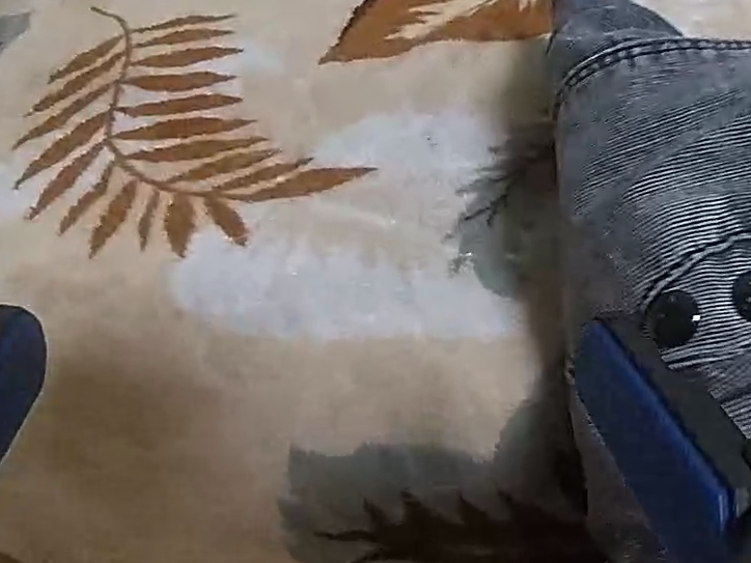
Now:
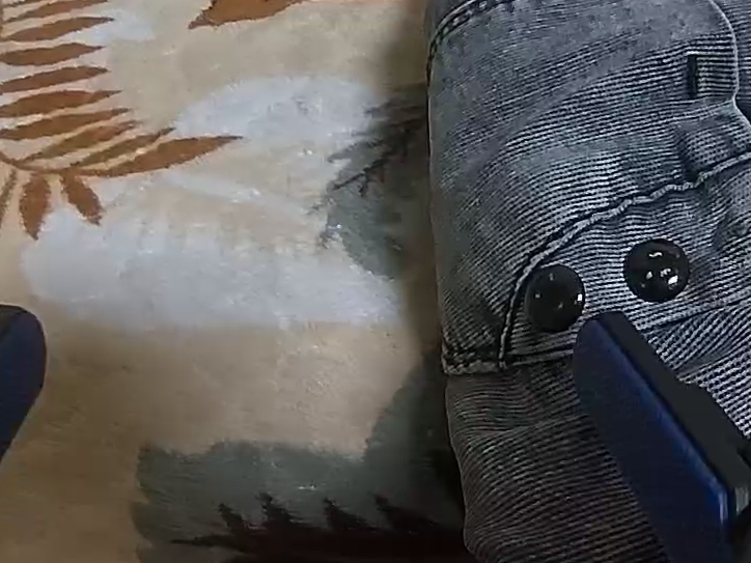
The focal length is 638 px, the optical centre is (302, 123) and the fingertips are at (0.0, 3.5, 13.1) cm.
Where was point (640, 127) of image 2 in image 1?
[744, 173]
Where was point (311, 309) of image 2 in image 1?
[443, 325]
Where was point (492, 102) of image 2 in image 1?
[618, 148]
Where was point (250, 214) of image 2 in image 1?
[387, 239]
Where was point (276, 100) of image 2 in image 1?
[406, 134]
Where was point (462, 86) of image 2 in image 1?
[590, 132]
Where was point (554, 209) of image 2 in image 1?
[675, 243]
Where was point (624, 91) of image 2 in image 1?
[732, 143]
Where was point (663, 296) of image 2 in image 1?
out of view
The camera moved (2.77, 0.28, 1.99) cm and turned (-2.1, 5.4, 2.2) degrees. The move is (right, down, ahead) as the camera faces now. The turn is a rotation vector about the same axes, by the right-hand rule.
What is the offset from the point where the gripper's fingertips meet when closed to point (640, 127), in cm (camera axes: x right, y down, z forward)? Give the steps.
In image 1: (744, 173)
Lens distortion: too large to triangulate
Estimated depth ≈ 13.8 cm
Right of the camera ≈ 8.1 cm
Down from the camera ≈ 0.1 cm
Offset = (right, down, depth) - fingertips = (8.1, 0.1, 13.8) - (0.0, 3.5, 13.1) = (8.1, -3.4, 0.7) cm
Would closing now pinch that exact spot? no
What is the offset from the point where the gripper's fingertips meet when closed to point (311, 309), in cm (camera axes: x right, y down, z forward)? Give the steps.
In image 1: (443, 325)
Lens distortion: too large to triangulate
Estimated depth ≈ 18.3 cm
Right of the camera ≈ 0.3 cm
Down from the camera ≈ 5.5 cm
Offset = (right, down, depth) - fingertips = (0.3, 5.5, 18.3) - (0.0, 3.5, 13.1) = (0.3, 2.0, 5.2) cm
Would closing now pinch that exact spot? no
